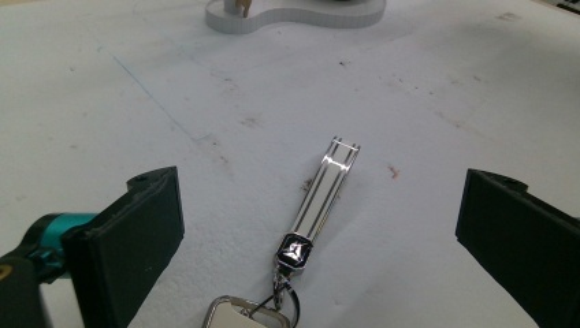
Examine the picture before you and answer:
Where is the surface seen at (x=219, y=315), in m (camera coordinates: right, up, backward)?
(-0.029, -0.062, -0.121)

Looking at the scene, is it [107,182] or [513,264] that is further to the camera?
[107,182]

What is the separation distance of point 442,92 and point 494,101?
0.053m

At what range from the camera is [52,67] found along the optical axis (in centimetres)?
23.4

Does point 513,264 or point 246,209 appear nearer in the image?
point 513,264

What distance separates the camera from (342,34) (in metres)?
0.339

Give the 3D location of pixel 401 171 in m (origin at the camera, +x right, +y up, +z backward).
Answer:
(0.078, -0.005, -0.208)

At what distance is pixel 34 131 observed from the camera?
0.622ft

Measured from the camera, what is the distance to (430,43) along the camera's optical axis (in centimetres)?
36.0

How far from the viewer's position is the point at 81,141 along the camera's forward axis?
189 millimetres

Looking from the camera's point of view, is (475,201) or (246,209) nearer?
(475,201)

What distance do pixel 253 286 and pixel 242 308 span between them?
0.018m

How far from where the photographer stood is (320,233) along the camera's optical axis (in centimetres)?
16.8

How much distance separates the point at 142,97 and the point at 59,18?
0.507 ft

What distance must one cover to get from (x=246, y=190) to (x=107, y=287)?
123 mm

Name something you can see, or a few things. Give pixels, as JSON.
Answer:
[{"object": "split ring", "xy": [294, 302]}]

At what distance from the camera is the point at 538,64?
14.26 inches

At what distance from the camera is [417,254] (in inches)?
6.57
